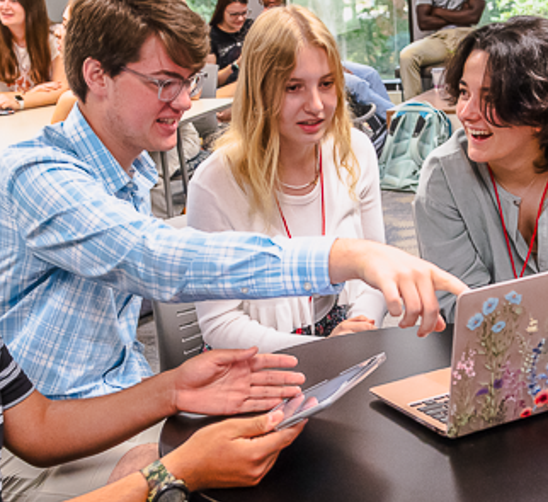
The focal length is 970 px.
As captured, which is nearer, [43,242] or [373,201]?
[43,242]

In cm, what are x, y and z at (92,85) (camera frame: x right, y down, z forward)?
(-35, -32, 190)

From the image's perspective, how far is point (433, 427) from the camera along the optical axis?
137cm

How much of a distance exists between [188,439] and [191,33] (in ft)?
2.80

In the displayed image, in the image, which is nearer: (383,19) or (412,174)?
(412,174)

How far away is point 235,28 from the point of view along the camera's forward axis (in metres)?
7.14

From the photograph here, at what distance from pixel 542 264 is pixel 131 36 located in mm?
947

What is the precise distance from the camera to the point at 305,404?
1358mm

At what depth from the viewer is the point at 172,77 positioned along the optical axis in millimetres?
1868

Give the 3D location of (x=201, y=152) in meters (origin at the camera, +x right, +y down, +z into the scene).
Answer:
(-0.43, -0.59, 5.76)

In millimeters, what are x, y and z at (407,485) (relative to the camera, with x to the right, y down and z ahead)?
(169, 297, 1219)

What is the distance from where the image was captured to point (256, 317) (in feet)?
7.11

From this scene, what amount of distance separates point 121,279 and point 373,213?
905 millimetres

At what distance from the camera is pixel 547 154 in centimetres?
201

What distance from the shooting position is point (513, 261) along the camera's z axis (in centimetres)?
202

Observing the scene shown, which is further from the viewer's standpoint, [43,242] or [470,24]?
[470,24]

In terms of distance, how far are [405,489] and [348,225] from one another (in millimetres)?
1171

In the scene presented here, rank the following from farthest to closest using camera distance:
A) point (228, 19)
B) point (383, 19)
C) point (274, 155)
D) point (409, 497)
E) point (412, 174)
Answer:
point (383, 19) > point (228, 19) > point (412, 174) > point (274, 155) > point (409, 497)

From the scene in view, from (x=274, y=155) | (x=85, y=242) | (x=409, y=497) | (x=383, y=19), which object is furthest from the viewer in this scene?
(x=383, y=19)

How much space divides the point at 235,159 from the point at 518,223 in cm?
64

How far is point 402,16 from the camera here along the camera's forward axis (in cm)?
865

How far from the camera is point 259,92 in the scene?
2.19m

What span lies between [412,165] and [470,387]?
4713 mm
